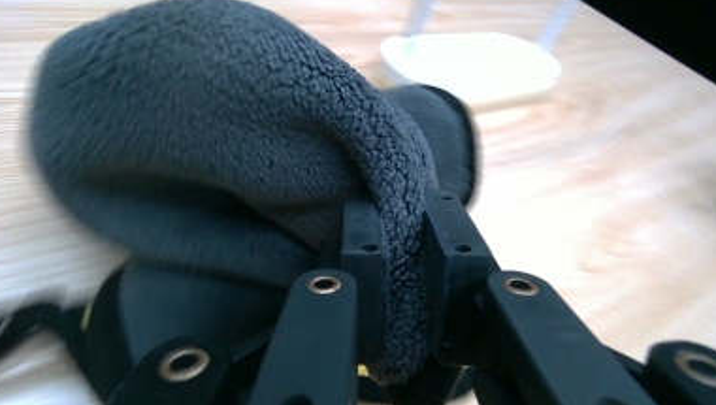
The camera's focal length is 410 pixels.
The fuzzy grey mitt seen at column 221, row 149 has a depth from the camera of nine centimetres.
The distance between the lens and the surface at column 688, row 255 is twenty-six centimetres.
Looking through the camera, the surface at column 511, row 23 is about forty-seven centimetres away.
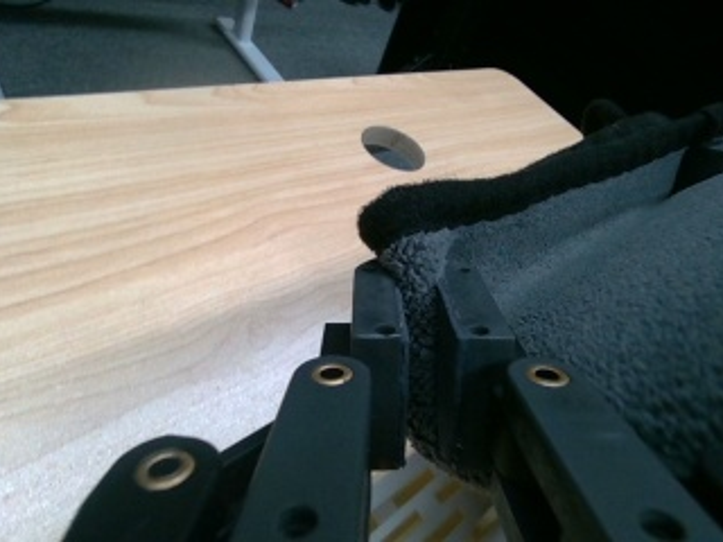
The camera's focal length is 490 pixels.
The black hem seen at column 516, row 188 has a depth from the camera of twelve centimetres.
The distance between the lens and the surface at column 665, row 328 is nine centimetres.
Looking through the camera, the surface at column 303, row 308 is about twenty-four centimetres away.
